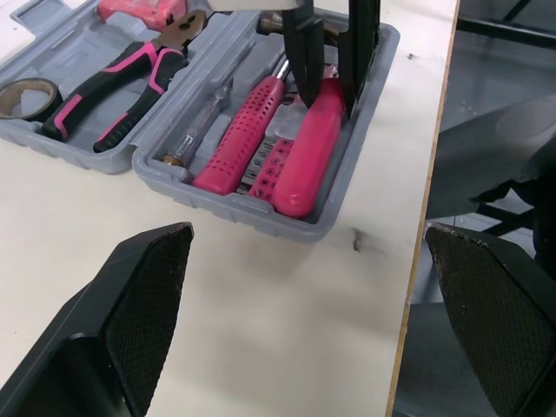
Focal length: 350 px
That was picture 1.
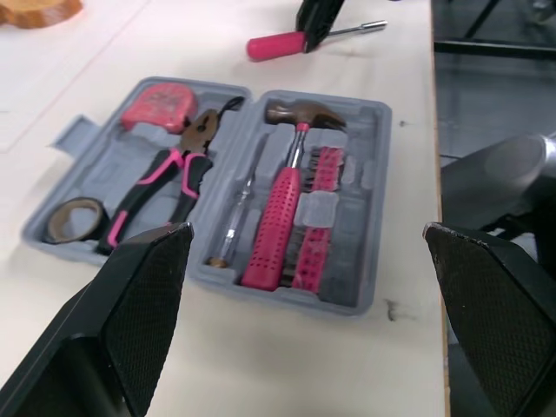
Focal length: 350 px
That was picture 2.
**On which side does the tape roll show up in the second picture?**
left

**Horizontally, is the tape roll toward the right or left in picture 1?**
left

